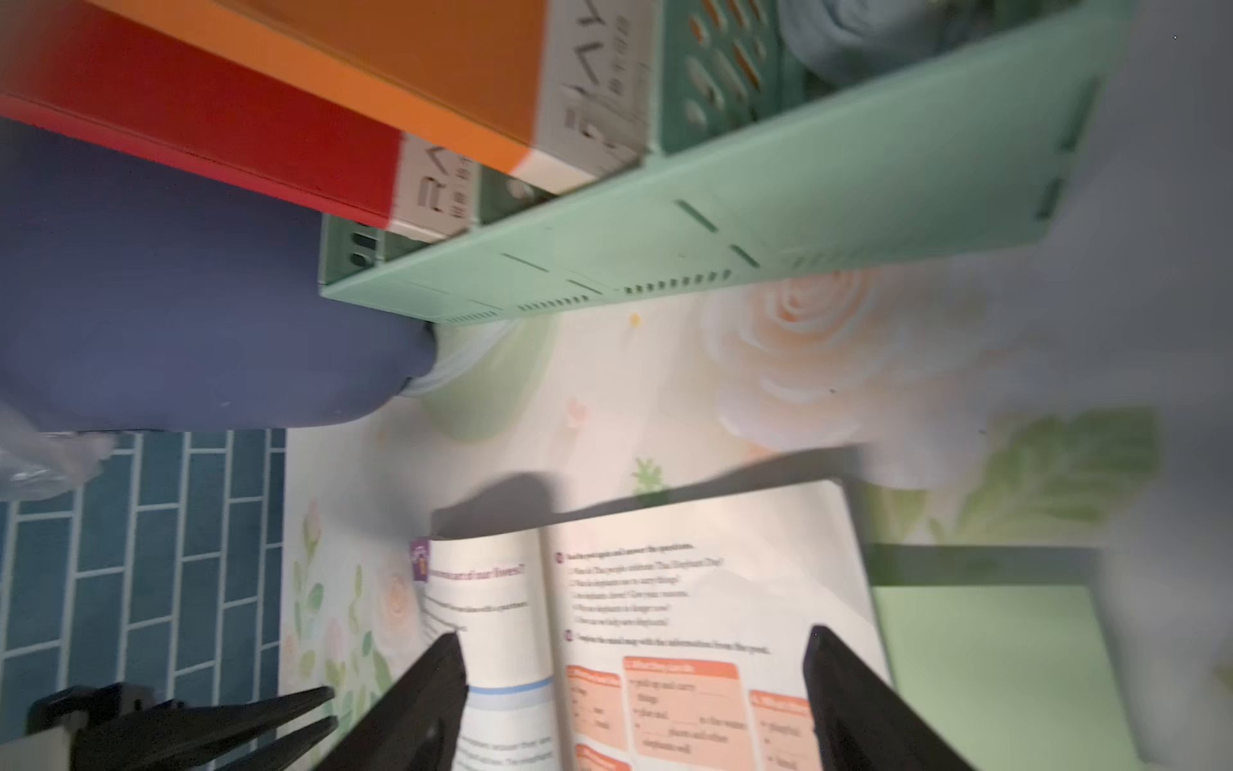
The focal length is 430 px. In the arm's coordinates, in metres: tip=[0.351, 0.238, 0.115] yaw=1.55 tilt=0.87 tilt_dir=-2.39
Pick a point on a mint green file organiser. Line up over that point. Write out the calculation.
Mint green file organiser: pixel (922, 164)
Spot straight below the gripper: (779, 558)
Error right in the image: about 0.058 m
Error up in the image: about 0.100 m
Image right, in the arm's axes = (cos(yaw), sin(yaw)) = (cos(1.55), sin(1.55)) = (0.021, 1.000)
Image up, in the arm's axes = (-sin(yaw), cos(yaw)) = (-1.000, 0.021)
Move = error right * image right + error up * image up = 0.058 * (0.021, 1.000) + 0.100 * (-1.000, 0.021) = (-0.099, 0.060) m
New position = tip + move = (0.351, 0.238) + (-0.099, 0.060) = (0.252, 0.298) m
Distance to move = sqrt((-0.099)^2 + 0.060^2) = 0.116 m
Lined up already (within 0.02 m)? 0.116 >= 0.02, so no
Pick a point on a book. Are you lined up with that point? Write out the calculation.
Book: pixel (631, 624)
Spot straight below the gripper: (779, 558)
Error right in the image: about -0.071 m
Error up in the image: about -0.039 m
Image right, in the arm's axes = (cos(yaw), sin(yaw)) = (cos(1.55), sin(1.55)) = (0.021, 1.000)
Image up, in the arm's axes = (-sin(yaw), cos(yaw)) = (-1.000, 0.021)
Move = error right * image right + error up * image up = -0.071 * (0.021, 1.000) + (-0.039) * (-1.000, 0.021) = (0.038, -0.072) m
New position = tip + move = (0.351, 0.238) + (0.038, -0.072) = (0.389, 0.166) m
Distance to move = sqrt(0.038^2 + (-0.072)^2) = 0.081 m
Lined up (within 0.02 m)? 0.081 >= 0.02, so no
